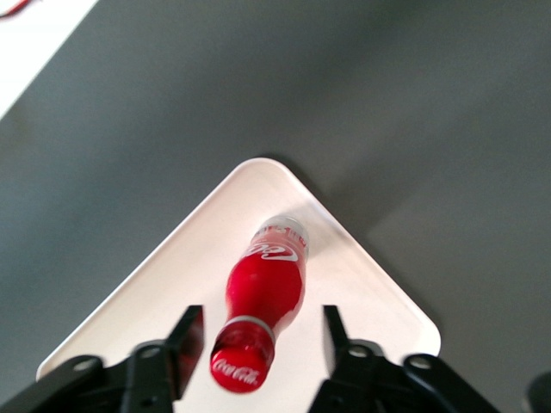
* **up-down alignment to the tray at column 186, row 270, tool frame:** 34 mm down
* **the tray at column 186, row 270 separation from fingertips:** 198 mm
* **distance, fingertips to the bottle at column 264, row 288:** 23 mm
